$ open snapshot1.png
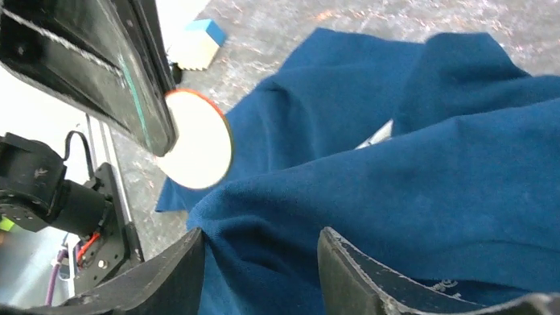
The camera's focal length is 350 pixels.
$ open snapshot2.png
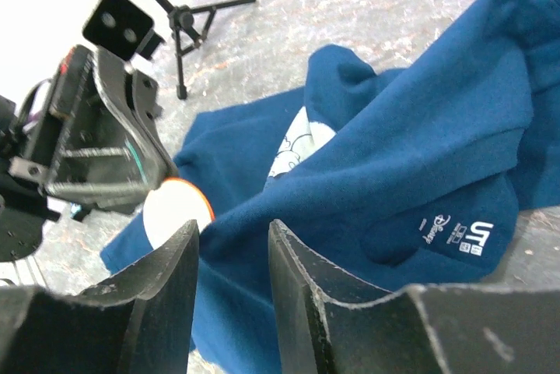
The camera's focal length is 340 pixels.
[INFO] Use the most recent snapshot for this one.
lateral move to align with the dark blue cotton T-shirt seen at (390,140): 8.9cm right
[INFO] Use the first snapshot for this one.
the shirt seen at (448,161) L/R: right
